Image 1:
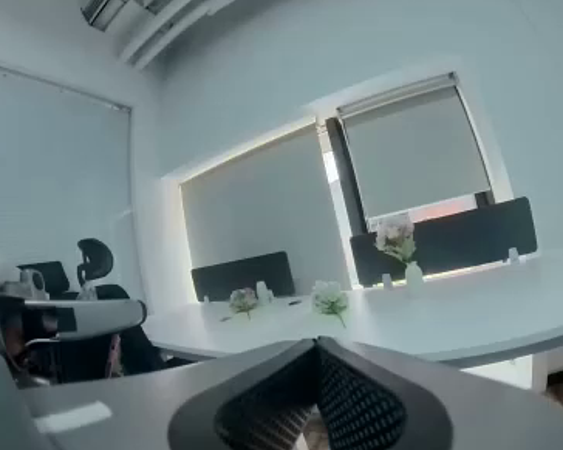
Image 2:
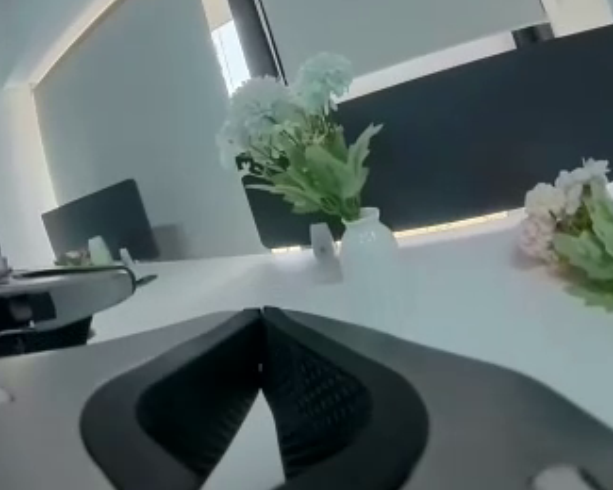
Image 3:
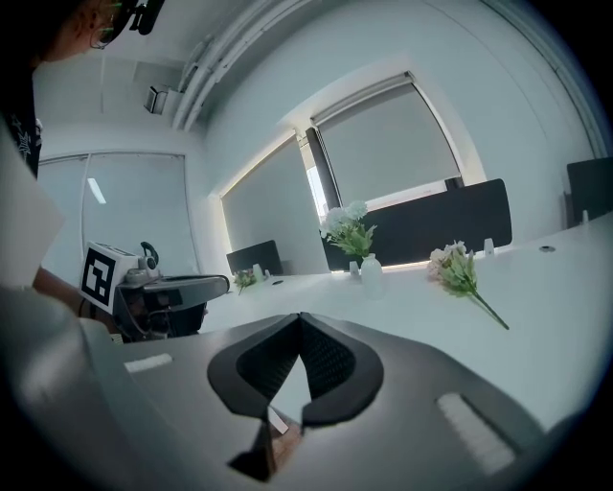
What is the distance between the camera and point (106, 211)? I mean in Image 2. 75 centimetres
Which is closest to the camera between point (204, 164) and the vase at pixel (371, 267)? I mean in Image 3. the vase at pixel (371, 267)
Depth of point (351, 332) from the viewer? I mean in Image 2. 10 centimetres
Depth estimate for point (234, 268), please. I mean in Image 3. 130 centimetres
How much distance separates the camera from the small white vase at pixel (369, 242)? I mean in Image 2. 27 centimetres
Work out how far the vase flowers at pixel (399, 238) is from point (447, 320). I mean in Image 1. 32 centimetres
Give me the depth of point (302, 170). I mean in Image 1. 134 centimetres
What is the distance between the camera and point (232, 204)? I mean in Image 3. 147 centimetres
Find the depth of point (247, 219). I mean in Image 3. 134 centimetres
